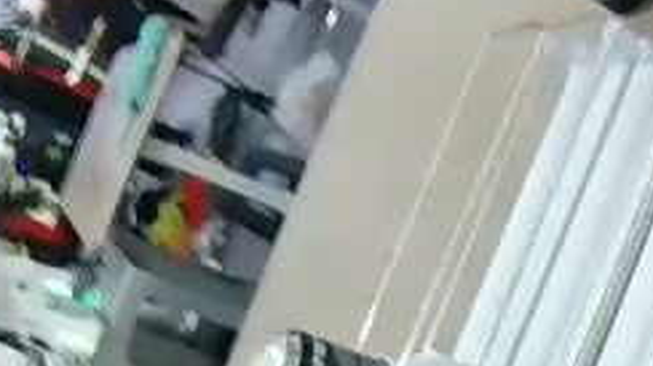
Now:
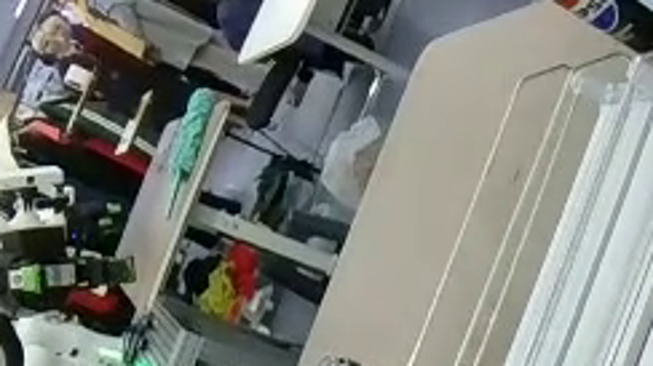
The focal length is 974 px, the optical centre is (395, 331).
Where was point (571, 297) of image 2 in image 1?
[534, 268]
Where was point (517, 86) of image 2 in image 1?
[484, 39]
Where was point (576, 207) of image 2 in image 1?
[543, 172]
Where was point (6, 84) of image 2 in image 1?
out of view
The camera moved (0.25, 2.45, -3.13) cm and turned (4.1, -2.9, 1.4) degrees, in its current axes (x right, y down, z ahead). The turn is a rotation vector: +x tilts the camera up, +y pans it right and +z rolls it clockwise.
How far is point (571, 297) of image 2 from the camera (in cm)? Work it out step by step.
Same point in image 1: (534, 268)
Lens distortion: small
Corrected for the turn = (534, 268) rotated by (-4.1, 2.9, -1.4) degrees = (584, 334)
Disparity in y = 334 − 297 = 37 px
Pixels from centre = 334 − 331 = 3 px
Depth = (focal length × move down − pixels from centre × move ahead) ÷ disparity = (974 × 2.45 − 3 × (-3.13)) ÷ 37 = (2386.3 − (-9.39)) ÷ 37 = 2395.69 ÷ 37 = 64.7 cm
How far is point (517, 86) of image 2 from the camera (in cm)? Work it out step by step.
Same point in image 1: (484, 39)
Lens distortion: too large to triangulate
Depth by eye ≈ 86.0 cm
